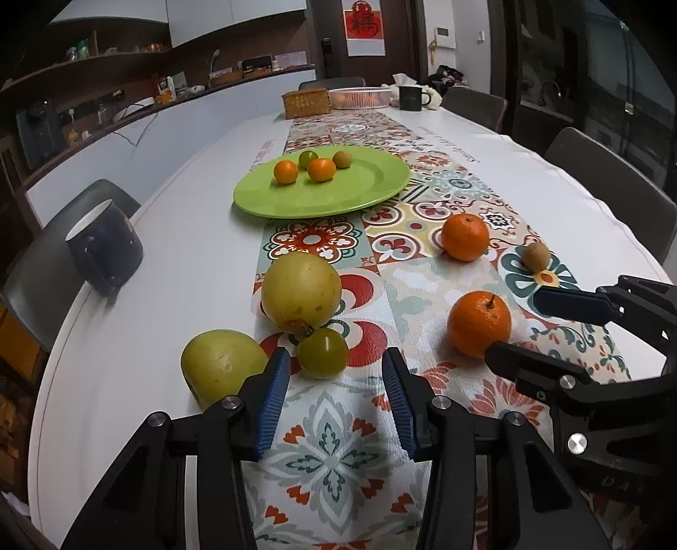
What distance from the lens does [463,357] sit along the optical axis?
0.140 meters

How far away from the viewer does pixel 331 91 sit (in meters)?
0.843

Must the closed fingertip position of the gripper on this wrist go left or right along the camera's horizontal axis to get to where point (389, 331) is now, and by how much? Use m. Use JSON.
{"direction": "right", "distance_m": 0.035}

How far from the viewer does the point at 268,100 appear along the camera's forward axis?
1.466m

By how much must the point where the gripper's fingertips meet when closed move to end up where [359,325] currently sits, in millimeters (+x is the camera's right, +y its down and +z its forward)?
(16, -11, 36)

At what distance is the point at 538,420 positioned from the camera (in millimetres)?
102

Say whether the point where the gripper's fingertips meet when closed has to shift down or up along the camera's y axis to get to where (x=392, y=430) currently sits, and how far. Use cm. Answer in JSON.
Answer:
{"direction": "down", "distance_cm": 3.9}

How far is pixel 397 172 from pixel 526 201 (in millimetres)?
182

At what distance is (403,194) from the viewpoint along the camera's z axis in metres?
0.279

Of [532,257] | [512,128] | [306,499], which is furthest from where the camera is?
[512,128]

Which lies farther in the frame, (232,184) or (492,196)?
(232,184)

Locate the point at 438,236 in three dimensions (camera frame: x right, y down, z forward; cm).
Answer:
(9.4, -4.7, 22.0)

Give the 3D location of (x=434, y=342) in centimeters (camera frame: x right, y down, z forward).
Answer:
(6.1, 3.4, 15.1)

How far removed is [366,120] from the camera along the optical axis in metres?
0.612

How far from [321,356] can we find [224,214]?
24.8 cm

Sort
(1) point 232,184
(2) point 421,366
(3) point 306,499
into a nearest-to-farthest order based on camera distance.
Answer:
(3) point 306,499
(2) point 421,366
(1) point 232,184

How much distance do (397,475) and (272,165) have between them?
0.384 m

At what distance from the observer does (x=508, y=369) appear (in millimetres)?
96

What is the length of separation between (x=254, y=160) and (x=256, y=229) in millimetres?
267

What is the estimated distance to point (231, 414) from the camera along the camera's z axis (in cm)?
7.0

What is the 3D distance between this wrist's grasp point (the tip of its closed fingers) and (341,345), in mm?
7

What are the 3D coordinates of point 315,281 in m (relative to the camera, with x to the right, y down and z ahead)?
(-0.011, -0.003, 0.140)

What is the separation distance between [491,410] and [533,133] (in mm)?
2354

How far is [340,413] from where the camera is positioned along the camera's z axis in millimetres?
128

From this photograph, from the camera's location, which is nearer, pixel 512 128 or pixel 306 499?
pixel 306 499

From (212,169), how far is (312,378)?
19.06 inches

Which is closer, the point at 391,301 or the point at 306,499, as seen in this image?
the point at 306,499
